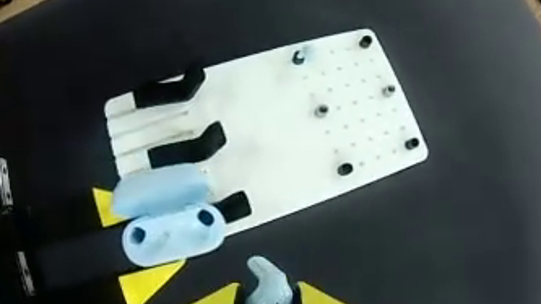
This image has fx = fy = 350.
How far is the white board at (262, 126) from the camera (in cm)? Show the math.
Real size ≈ 15.7 cm
Edges: (241, 59), (289, 213)
Size in pixels = √((289 - 241)² + (213 - 59)²) = 161 px
Distance from the camera = focal length × real size / size in pixels = 350 × 15.7 / 161 = 34.1 cm
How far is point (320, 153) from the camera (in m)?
0.323
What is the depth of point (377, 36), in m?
0.367
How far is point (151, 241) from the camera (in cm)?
15.0
